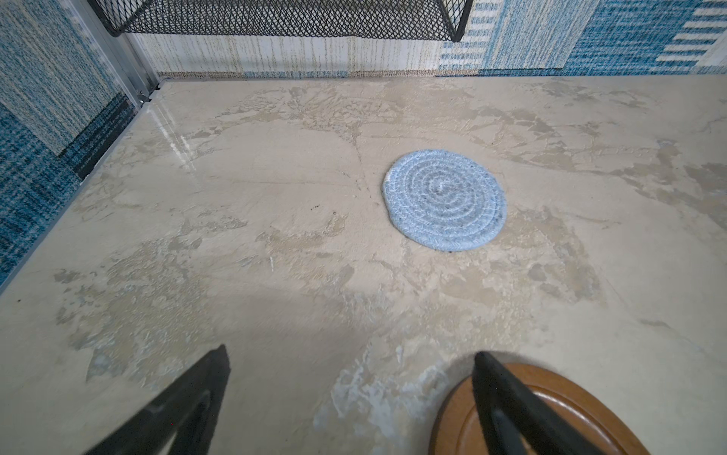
sideways + vertical offset from gripper axis to the blue-grey woven coaster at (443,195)
(in centimetres) 8.4cm to the right; 0.7cm up.
Along the gripper's axis, how far is the blue-grey woven coaster ahead of the jaws in centimetres? About 14.4cm.
